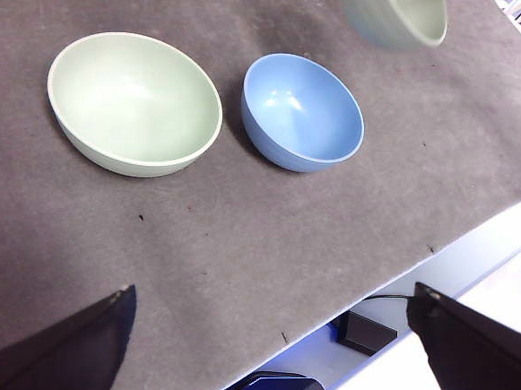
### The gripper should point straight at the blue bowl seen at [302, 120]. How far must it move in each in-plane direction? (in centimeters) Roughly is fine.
right 3 centimeters, up 1 centimeter

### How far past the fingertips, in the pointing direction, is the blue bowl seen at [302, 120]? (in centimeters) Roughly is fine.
~37 centimeters

